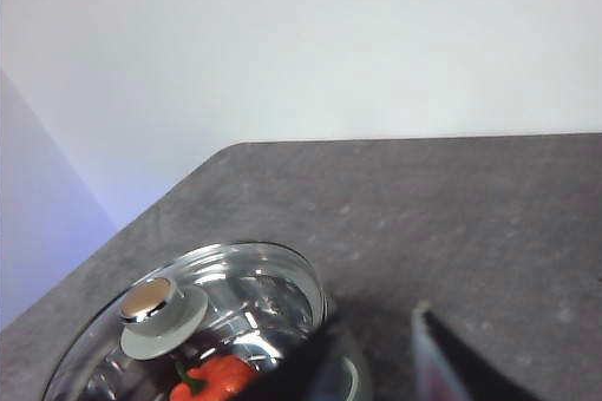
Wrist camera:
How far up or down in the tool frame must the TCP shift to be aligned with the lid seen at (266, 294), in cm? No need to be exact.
18 cm down
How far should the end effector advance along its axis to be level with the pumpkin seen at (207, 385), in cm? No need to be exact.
24 cm
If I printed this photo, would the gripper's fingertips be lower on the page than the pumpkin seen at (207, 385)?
no
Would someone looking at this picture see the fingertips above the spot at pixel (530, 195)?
no
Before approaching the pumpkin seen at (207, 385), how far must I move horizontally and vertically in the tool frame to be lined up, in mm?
140 mm to the left; 209 mm down
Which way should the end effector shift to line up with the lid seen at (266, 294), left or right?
left
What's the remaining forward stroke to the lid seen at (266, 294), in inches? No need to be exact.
13 in
